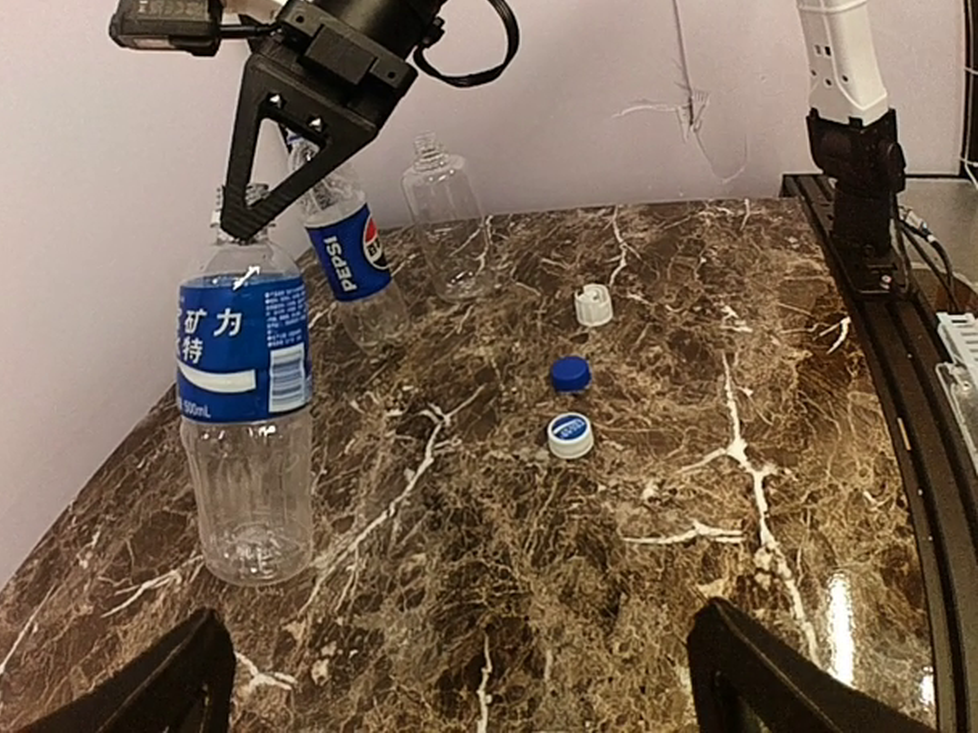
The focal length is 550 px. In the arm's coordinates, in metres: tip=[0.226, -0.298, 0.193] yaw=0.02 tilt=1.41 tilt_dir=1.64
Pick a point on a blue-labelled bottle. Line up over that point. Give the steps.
Blue-labelled bottle: at (340, 225)
Spot straight below the gripper: below the picture
Offset right in the picture ≈ -0.113 m
Offset up in the picture ≈ 0.391 m
Picture right, in the arm's axes = (cos(yaw), sin(yaw)) = (cos(0.02), sin(0.02)) = (1.000, 0.020)
Picture up, in the arm's axes = (-sin(yaw), cos(yaw)) = (-0.020, 1.000)
Move = offset right × picture right + offset up × picture up = -0.113 × (1.000, 0.020) + 0.391 × (-0.020, 1.000) = (-0.121, 0.389) m
Goal = tip + move = (0.226, -0.298) + (-0.121, 0.389) = (0.105, 0.091) m
Length of the move = √((-0.121)² + 0.389²) = 0.407 m
Lined up before the move (within 0.02 m)? 0.407 ≥ 0.02, so no
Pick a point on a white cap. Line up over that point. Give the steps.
White cap: at (571, 439)
Spot straight below the gripper: below the picture
Offset right in the picture ≈ 0.033 m
Offset up in the picture ≈ 0.219 m
Picture right, in the arm's axes = (cos(yaw), sin(yaw)) = (cos(0.02), sin(0.02)) = (1.000, 0.020)
Picture up, in the arm's axes = (-sin(yaw), cos(yaw)) = (-0.020, 1.000)
Move = offset right × picture right + offset up × picture up = 0.033 × (1.000, 0.020) + 0.219 × (-0.020, 1.000) = (0.029, 0.220) m
Goal = tip + move = (0.226, -0.298) + (0.029, 0.220) = (0.255, -0.078) m
Length of the move = √(0.029² + 0.220²) = 0.222 m
Lined up before the move (within 0.02 m)? 0.222 ≥ 0.02, so no
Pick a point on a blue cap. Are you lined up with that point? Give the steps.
Blue cap: at (571, 375)
Spot straight below the gripper: below the picture
Offset right in the picture ≈ 0.046 m
Offset up in the picture ≈ 0.288 m
Picture right, in the arm's axes = (cos(yaw), sin(yaw)) = (cos(0.02), sin(0.02)) = (1.000, 0.020)
Picture up, in the arm's axes = (-sin(yaw), cos(yaw)) = (-0.020, 1.000)
Move = offset right × picture right + offset up × picture up = 0.046 × (1.000, 0.020) + 0.288 × (-0.020, 1.000) = (0.040, 0.289) m
Goal = tip + move = (0.226, -0.298) + (0.040, 0.289) = (0.266, -0.009) m
Length of the move = √(0.040² + 0.289²) = 0.292 m
Lined up (within 0.02 m)? 0.292 ≥ 0.02, so no
